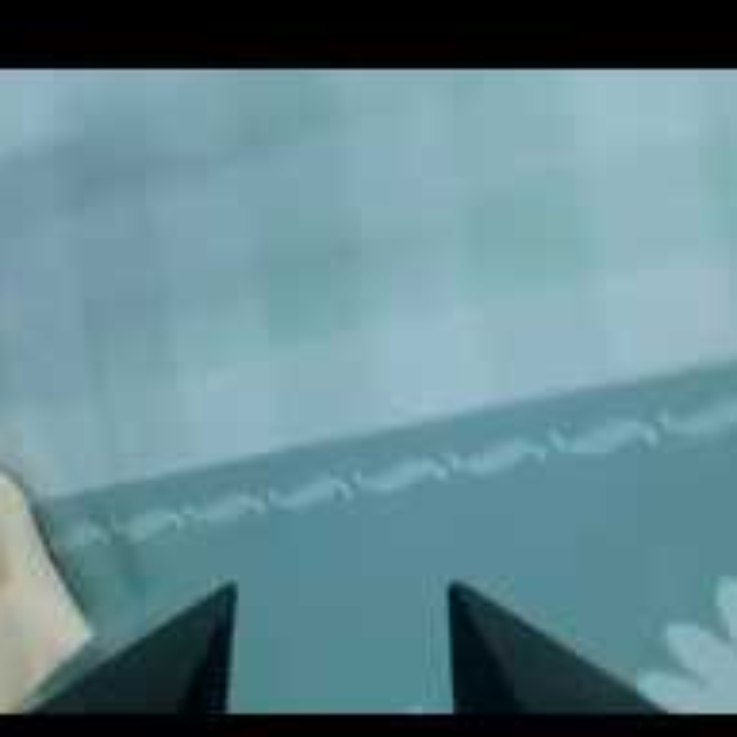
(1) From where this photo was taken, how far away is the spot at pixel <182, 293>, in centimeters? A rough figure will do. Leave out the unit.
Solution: 36
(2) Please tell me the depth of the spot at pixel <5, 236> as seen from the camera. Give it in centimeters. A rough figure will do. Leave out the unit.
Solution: 38
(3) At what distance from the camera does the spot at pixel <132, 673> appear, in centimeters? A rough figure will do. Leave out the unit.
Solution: 14
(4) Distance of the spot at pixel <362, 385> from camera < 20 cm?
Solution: nope
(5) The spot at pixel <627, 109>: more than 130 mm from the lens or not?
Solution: yep
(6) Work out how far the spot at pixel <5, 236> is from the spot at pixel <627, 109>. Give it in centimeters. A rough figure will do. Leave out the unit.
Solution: 26
